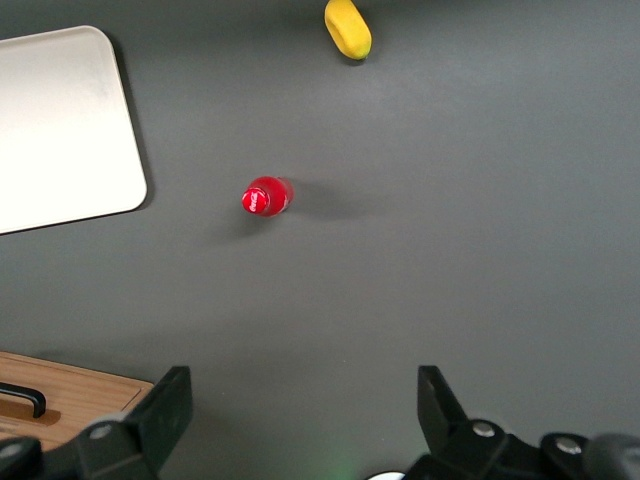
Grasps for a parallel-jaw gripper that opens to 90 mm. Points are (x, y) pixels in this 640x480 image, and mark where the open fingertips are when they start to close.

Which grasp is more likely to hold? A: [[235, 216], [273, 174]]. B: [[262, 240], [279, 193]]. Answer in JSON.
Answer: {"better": "A", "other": "slips"}

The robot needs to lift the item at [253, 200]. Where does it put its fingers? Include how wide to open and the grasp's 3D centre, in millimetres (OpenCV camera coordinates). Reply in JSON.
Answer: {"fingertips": [[255, 231], [269, 169]], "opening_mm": 78, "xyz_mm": [-76, -48, 473]}

